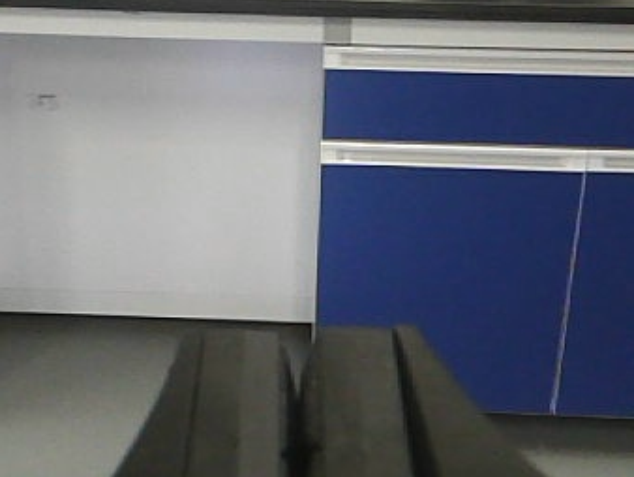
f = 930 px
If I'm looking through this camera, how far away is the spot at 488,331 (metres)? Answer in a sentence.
It's 1.49 metres away.

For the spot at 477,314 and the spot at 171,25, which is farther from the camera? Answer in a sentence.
The spot at 477,314 is further.

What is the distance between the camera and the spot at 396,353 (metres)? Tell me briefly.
0.11 metres or so.

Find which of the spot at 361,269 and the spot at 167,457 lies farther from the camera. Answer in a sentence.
The farther one is the spot at 361,269.

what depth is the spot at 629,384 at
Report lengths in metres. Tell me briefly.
1.52 metres.

